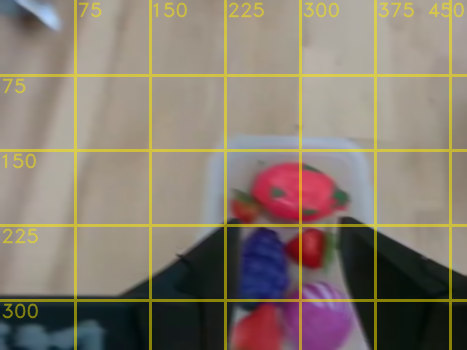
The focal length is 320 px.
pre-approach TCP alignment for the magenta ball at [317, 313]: right: 3 centimetres and down: 10 centimetres
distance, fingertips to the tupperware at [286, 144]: 14 centimetres
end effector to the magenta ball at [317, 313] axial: 7 centimetres
